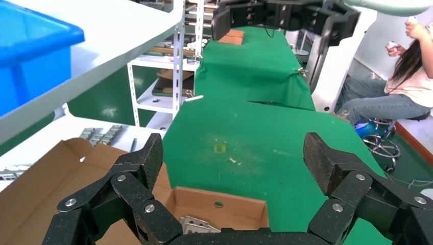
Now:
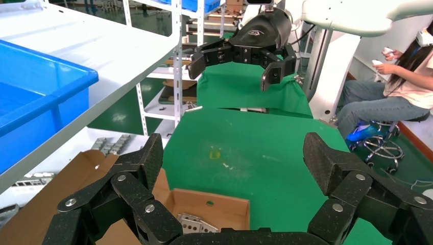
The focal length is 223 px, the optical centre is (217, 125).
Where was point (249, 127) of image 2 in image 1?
[256, 119]
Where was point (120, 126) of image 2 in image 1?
[110, 117]
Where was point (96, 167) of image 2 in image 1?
[81, 159]
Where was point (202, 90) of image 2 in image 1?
[200, 81]
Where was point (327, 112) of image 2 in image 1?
[326, 108]
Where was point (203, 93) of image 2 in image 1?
[202, 83]
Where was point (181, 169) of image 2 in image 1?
[182, 163]
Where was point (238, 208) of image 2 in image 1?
[252, 210]
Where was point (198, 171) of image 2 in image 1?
[202, 167]
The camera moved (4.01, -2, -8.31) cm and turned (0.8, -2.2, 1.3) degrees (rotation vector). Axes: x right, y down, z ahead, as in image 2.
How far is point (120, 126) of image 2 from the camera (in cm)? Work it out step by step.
In image 1: (110, 117)
Lens distortion: small
With the camera's turn undone = (110, 117) rotated by (-0.8, 2.2, -1.3) degrees = (120, 123)
Disparity in y = 123 − 126 = -3 px, too small to triangulate
Estimated depth ≈ 197.8 cm
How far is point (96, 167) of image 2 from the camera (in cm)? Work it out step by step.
In image 1: (81, 159)
Lens distortion: small
With the camera's turn undone = (81, 159) rotated by (-0.8, 2.2, -1.3) degrees = (93, 164)
Disparity in x = 93 − 96 = -3 px, too small to triangulate
Estimated depth ≈ 50.0 cm
